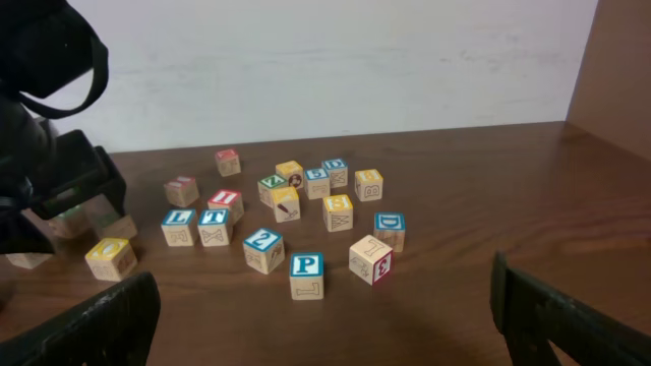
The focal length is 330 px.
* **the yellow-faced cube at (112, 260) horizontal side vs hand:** left
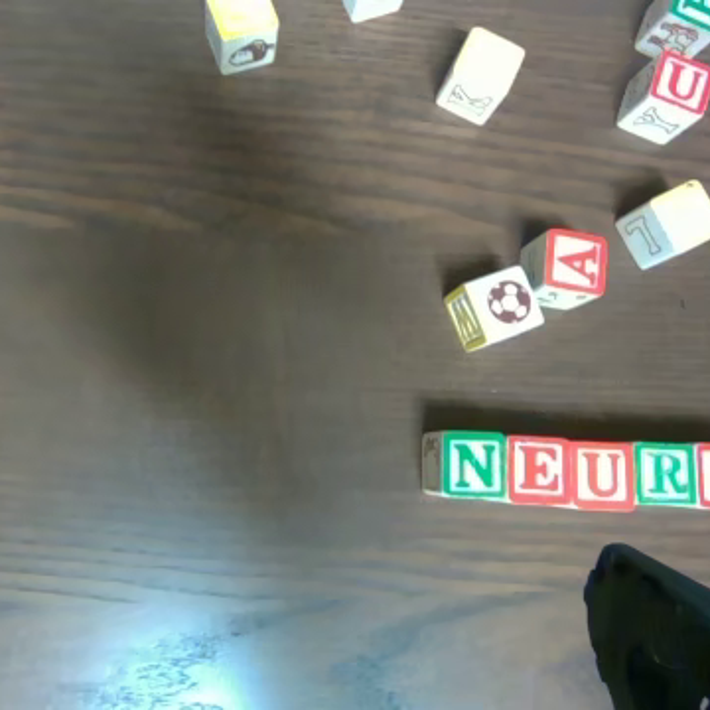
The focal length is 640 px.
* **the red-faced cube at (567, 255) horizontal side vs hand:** right
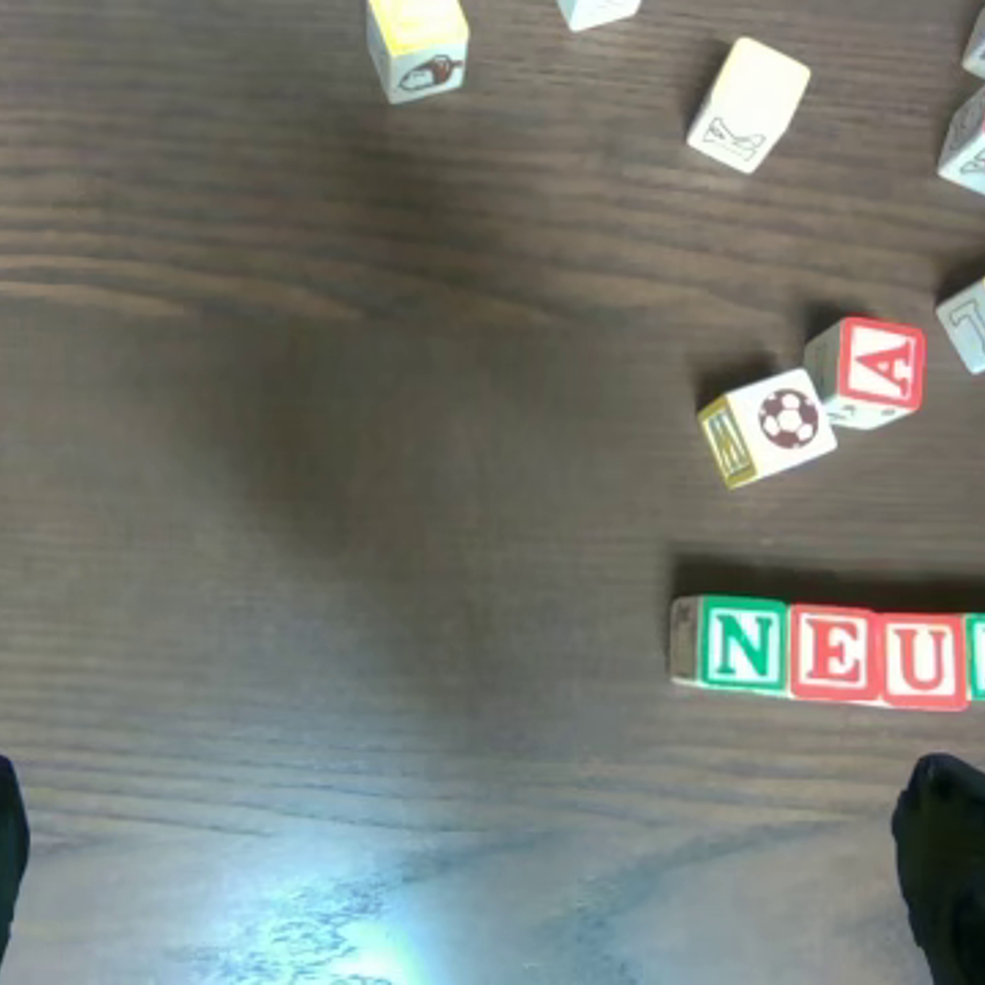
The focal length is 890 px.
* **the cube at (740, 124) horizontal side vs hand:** right
